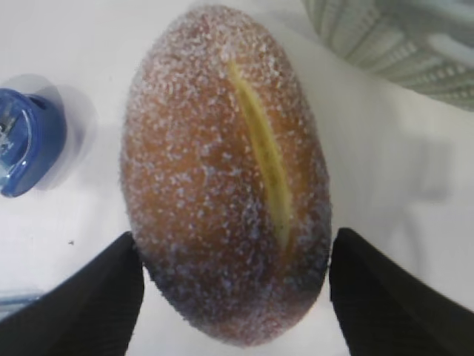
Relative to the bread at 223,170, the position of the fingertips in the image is lower.
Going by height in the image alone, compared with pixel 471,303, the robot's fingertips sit higher.
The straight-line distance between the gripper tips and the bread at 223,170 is 4 cm.
